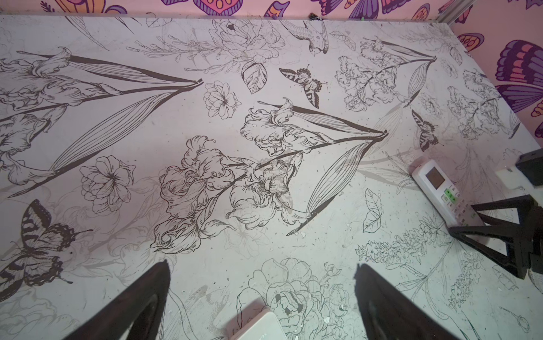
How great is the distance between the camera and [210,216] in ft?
0.766

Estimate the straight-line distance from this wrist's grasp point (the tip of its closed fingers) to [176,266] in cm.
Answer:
15.5

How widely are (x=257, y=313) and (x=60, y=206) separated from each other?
0.236 meters

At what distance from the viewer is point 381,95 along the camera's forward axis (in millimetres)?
392

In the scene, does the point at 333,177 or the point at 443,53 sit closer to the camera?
the point at 333,177

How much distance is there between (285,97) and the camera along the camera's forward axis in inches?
12.91

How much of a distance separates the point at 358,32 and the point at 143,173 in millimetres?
531

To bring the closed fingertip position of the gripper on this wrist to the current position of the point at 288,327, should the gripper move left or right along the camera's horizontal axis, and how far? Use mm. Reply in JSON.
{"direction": "right", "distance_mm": 32}

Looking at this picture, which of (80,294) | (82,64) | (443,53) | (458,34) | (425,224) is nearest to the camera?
(80,294)

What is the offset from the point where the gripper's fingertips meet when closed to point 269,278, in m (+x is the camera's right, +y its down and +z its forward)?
(0.011, 0.073, 0.132)

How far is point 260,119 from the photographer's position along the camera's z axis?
30.0cm

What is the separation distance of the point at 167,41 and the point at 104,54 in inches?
3.51

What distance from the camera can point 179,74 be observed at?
29.3 centimetres

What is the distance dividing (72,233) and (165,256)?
0.311 ft

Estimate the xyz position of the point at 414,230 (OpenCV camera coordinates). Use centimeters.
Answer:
(24.1, 9.4, 29.8)

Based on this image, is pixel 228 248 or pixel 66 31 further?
pixel 66 31

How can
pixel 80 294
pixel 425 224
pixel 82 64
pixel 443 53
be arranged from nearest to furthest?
pixel 80 294 → pixel 82 64 → pixel 425 224 → pixel 443 53

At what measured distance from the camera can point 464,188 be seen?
1.176 ft

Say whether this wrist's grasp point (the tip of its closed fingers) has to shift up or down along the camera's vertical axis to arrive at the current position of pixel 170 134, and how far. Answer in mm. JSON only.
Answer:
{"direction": "up", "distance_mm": 90}

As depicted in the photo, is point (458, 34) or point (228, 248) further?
point (458, 34)

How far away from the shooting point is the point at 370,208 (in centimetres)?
29.2

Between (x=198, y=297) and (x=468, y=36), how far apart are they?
0.955m

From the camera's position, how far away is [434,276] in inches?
11.01

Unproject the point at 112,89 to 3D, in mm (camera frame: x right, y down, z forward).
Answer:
(-201, -98, 259)

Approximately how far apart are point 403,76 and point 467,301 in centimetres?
40.7

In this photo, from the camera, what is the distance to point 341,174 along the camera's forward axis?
0.987 feet

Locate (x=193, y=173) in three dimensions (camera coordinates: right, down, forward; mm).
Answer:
(-86, 9, 246)
